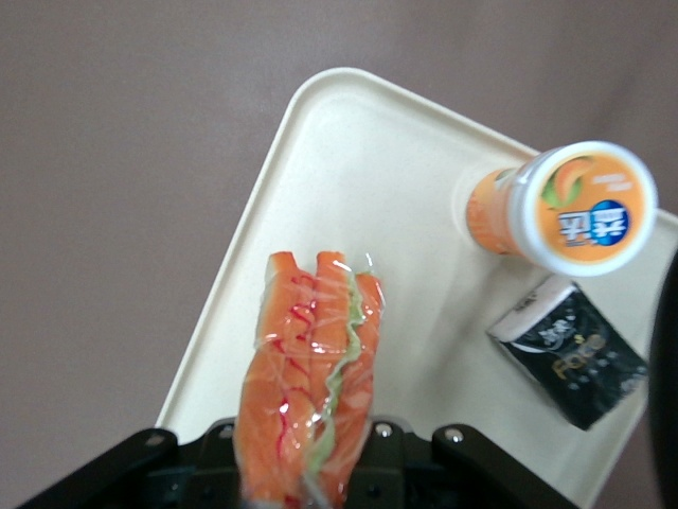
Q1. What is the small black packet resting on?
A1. The small black packet is resting on the pale tray.

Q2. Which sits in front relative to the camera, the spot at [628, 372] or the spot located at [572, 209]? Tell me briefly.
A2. the spot located at [572, 209]

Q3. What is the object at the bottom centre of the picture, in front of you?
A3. It is a long item like a sandwich or toy sandwich in clear plastic wrap.

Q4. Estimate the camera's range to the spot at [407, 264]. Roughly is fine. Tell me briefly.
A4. 25 centimeters, roughly.

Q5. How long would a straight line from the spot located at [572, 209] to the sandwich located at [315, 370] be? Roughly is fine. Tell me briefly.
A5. It's about 12 centimeters.

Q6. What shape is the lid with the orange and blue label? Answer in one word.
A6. Round

